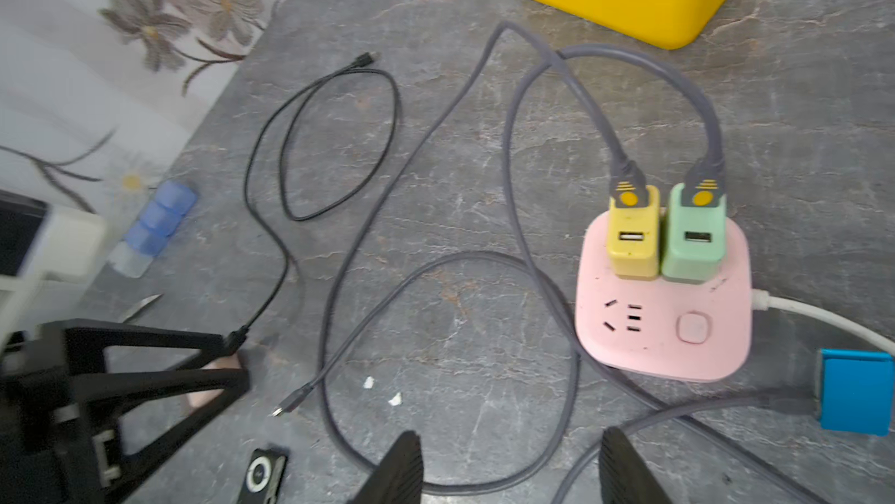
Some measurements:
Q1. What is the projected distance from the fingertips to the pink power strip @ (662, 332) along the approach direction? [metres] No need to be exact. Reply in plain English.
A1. Along the gripper's pointing direction, the pink power strip @ (662, 332) lies ahead of the fingertips by 0.11 metres.

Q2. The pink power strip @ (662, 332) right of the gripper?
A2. yes

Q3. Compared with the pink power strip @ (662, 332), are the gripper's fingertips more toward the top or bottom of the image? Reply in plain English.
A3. The gripper's fingertips are nearer the bottom of the image than the pink power strip @ (662, 332).

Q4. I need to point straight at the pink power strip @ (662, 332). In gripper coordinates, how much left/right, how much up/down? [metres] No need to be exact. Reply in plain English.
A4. To line the gripper up with the pink power strip @ (662, 332) in its own frame, it should move 0.09 metres right and 0.05 metres down.

